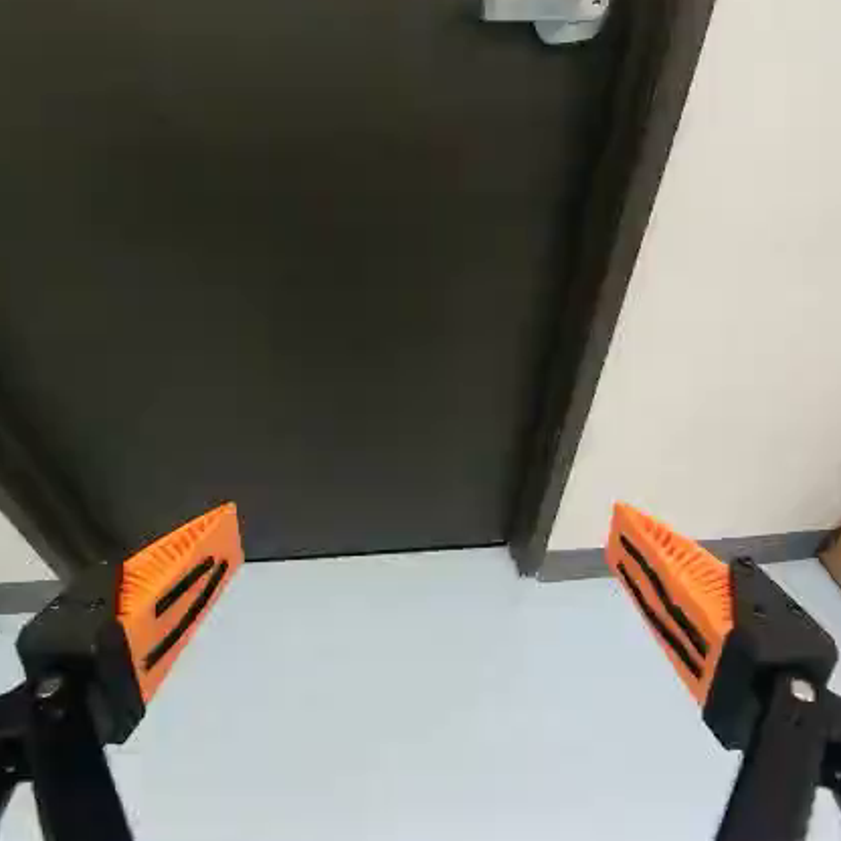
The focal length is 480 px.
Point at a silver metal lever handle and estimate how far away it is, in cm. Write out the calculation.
Position in the image: (581, 3)
Edge pixels: (481, 11), (608, 0)
Size in the image = √((608 − 481)² + (11 − 0)²) = 127 px
True size ≈ 12.1 cm
Distance from the camera = focal length × true size / size in the image = 480 × 12.1 / 127 = 45.7 cm
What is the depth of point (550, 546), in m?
1.019
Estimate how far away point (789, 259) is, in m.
0.638
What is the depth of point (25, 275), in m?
0.658
